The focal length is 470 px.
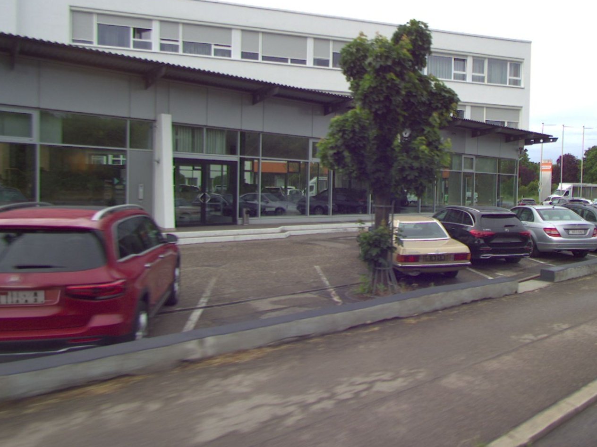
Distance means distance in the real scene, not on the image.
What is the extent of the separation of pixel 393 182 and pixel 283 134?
35.1 ft

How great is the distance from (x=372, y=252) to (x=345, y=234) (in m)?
9.76

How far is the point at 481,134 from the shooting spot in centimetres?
2517

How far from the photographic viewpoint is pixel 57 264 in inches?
180

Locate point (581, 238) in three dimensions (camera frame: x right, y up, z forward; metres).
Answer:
(7.57, -0.40, 11.83)

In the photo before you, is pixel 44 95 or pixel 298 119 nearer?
pixel 44 95

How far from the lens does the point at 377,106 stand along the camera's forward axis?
24.5 ft

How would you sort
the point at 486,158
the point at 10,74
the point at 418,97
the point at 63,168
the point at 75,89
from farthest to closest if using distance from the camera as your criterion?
1. the point at 63,168
2. the point at 486,158
3. the point at 75,89
4. the point at 10,74
5. the point at 418,97

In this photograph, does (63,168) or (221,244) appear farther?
(63,168)

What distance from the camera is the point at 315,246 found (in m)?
14.7

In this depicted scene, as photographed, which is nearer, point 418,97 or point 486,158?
point 418,97

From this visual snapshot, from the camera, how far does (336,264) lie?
11.9 meters

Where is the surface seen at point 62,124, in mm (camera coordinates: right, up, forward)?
(-8673, 3559, 18347)

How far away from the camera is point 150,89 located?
15.7 m

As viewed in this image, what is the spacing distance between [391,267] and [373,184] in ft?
7.60

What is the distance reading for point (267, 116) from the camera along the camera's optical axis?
18144 millimetres

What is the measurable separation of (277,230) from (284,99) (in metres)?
5.17

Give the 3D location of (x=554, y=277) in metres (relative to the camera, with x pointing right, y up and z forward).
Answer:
(4.34, -0.90, 7.58)

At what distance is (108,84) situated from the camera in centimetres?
1505

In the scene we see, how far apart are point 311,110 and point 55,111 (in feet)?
29.8

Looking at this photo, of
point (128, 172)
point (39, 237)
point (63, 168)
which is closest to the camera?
point (39, 237)

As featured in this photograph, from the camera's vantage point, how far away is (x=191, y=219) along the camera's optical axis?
65.1 ft

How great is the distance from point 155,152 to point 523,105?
74.6ft
